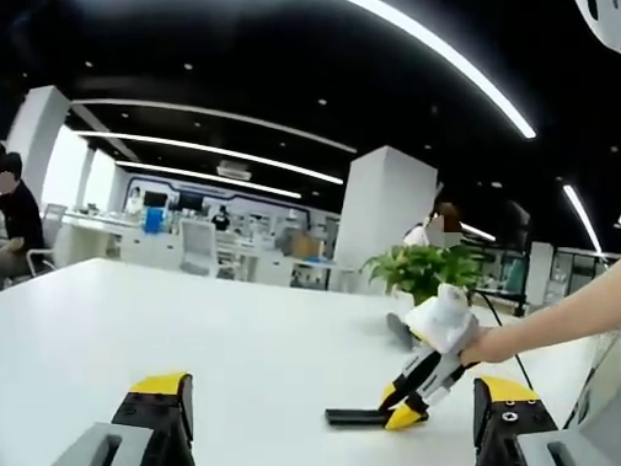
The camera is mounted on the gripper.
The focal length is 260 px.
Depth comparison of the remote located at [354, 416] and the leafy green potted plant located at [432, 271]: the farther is the leafy green potted plant.
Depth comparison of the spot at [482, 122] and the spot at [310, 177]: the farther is the spot at [310, 177].
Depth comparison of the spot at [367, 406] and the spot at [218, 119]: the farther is the spot at [218, 119].
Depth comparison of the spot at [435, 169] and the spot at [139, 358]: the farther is the spot at [435, 169].
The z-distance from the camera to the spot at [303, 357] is 19.1 in.
